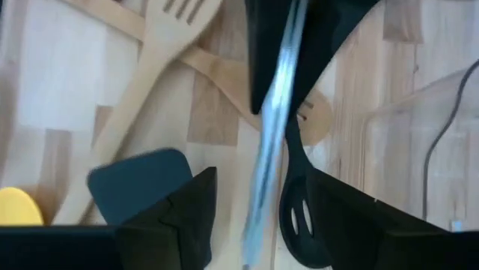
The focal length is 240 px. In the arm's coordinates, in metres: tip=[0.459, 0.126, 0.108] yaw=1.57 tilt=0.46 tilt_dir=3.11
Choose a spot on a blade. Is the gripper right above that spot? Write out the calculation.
Blade: at (273, 112)
Going straight down, the gripper lands at: (263, 177)
Offset right in the picture ≈ 0.004 m
Offset up in the picture ≈ 0.028 m
Picture right, in the arm's axes = (cos(yaw), sin(yaw)) = (cos(1.57), sin(1.57)) = (0.001, 1.000)
Picture up, in the arm's axes = (-sin(yaw), cos(yaw)) = (-1.000, 0.001)
Move = offset right × picture right + offset up × picture up = 0.004 × (0.001, 1.000) + 0.028 × (-1.000, 0.001) = (-0.028, 0.004) m
Target = tip + move = (0.459, 0.126) + (-0.028, 0.004) = (0.431, 0.130) m
Distance to move = √((-0.028)² + 0.004²) = 0.028 m
Lined up (within 0.02 m)? 0.028 ≥ 0.02, so no
